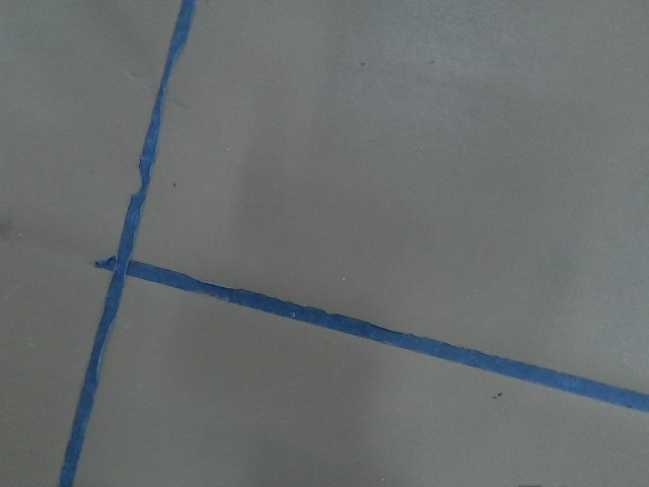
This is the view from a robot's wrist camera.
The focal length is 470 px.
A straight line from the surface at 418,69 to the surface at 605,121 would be 11.5 centimetres long.
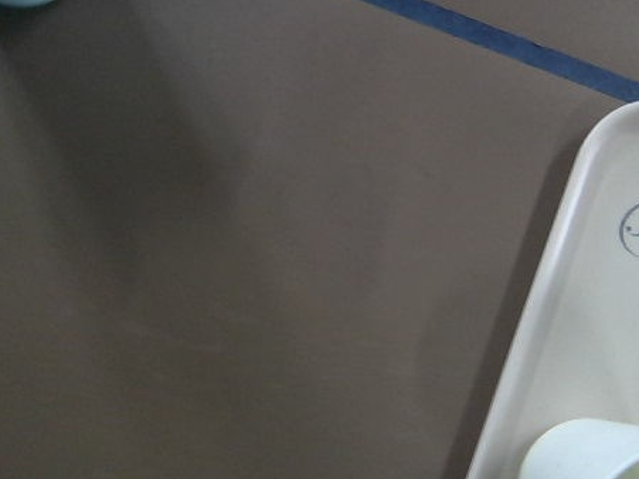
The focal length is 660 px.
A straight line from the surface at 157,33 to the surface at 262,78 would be 4.7 centimetres long.
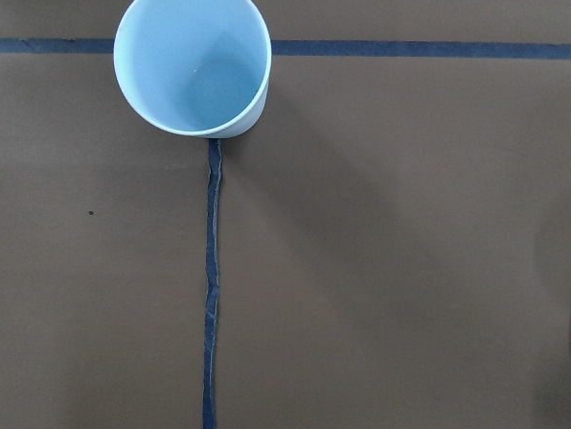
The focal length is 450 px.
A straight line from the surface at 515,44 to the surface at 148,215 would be 26.6 centimetres long.
